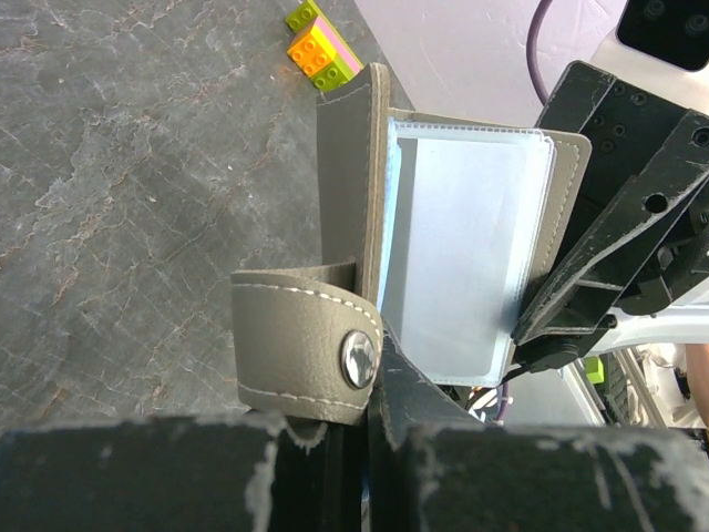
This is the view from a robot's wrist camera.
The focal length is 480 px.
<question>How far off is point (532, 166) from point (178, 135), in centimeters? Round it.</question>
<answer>Just about 23cm.</answer>
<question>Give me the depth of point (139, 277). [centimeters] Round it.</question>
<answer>Estimated at 25cm.</answer>
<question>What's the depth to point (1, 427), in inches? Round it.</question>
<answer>It's 7in away.</answer>
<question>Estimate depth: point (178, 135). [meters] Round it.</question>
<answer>0.31m.</answer>
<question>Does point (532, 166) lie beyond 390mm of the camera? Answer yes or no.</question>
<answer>No.</answer>
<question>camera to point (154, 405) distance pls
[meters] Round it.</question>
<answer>Approximately 0.24m.</answer>
